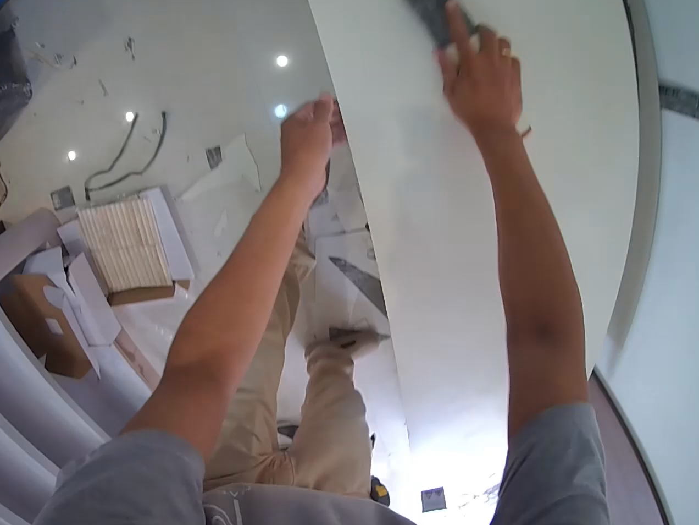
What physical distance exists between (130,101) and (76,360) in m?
0.887

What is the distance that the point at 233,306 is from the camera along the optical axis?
298 mm

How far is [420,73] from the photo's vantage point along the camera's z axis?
0.340m

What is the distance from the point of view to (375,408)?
1330mm

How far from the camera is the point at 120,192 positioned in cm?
82.1

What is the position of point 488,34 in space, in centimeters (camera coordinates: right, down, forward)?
(16.1, -25.6, 29.4)

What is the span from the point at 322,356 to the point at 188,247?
0.525 meters

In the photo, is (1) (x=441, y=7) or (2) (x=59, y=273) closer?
(1) (x=441, y=7)

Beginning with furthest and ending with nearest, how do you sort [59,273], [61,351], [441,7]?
1. [61,351]
2. [59,273]
3. [441,7]

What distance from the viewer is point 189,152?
811 millimetres

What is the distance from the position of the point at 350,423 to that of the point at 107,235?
35.28 inches

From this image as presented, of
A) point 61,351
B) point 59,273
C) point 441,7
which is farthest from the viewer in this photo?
point 61,351

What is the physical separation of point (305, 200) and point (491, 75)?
0.816 feet

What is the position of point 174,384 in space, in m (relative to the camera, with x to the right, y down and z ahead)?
(-0.155, 0.108, 0.257)

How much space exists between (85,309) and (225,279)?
872mm

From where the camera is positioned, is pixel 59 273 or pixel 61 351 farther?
pixel 61 351

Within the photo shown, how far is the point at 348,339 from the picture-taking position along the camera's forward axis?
111.1 centimetres

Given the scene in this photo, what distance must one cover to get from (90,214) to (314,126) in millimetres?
907

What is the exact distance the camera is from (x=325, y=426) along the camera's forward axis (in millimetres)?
589

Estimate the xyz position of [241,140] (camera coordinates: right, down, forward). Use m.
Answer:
(-0.282, -0.325, 0.823)

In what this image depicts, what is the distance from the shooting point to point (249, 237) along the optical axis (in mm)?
323

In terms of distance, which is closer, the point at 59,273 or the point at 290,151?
the point at 290,151

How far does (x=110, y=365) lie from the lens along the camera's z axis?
99.8 cm
